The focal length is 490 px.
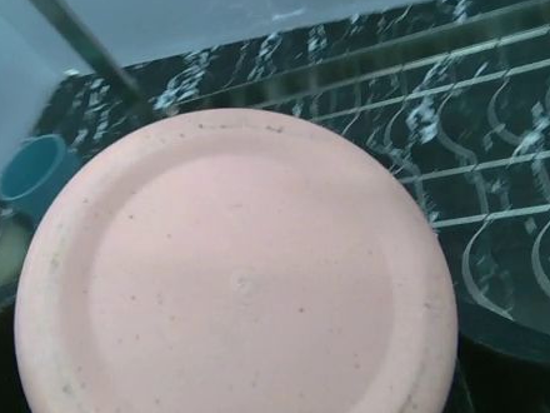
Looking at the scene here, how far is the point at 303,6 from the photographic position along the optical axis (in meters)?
0.598

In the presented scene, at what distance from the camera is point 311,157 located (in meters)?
0.087

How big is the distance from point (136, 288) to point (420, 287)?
0.144ft

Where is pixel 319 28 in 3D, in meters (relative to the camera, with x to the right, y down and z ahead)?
(0.052, -0.211, 0.581)

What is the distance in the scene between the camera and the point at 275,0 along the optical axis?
598 millimetres

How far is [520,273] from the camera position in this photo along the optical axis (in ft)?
1.107

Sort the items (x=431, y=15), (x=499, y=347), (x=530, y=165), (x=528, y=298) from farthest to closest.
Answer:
1. (x=431, y=15)
2. (x=530, y=165)
3. (x=528, y=298)
4. (x=499, y=347)

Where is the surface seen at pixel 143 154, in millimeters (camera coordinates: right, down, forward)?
(-22, -9, 83)

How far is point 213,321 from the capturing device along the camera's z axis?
0.073m

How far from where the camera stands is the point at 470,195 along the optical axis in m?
0.384

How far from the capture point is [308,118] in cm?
50.3

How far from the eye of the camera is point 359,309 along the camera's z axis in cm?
7.5

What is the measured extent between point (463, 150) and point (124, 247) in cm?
38.1

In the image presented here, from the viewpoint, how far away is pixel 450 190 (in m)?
0.393

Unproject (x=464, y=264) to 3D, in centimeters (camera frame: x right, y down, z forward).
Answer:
(13.4, 4.1, 35.6)

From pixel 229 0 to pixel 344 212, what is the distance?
0.591 meters

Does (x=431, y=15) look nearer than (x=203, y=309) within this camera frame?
No

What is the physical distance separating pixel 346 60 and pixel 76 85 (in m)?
0.439

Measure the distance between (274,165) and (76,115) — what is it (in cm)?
67.9

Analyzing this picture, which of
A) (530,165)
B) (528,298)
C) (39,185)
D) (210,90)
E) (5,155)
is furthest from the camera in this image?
(5,155)

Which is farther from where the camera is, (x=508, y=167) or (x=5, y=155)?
(x=5, y=155)

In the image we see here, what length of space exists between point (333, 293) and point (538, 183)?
347mm

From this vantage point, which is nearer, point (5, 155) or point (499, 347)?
point (499, 347)
